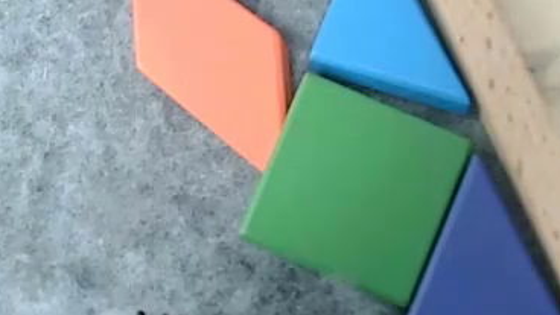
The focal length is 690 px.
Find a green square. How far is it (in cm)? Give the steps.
Position in the image: (361, 177)
Endpoints: (275, 155), (440, 225)
Size in the image = √((440 - 275)² + (225 - 155)²) = 179 px
True size ≈ 3.1 cm
Depth = focal length × true size / size in the image = 690 × 3.1 / 179 = 11.9 cm
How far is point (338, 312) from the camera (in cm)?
13.0
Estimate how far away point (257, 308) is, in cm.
13.3
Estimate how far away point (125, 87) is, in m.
0.14
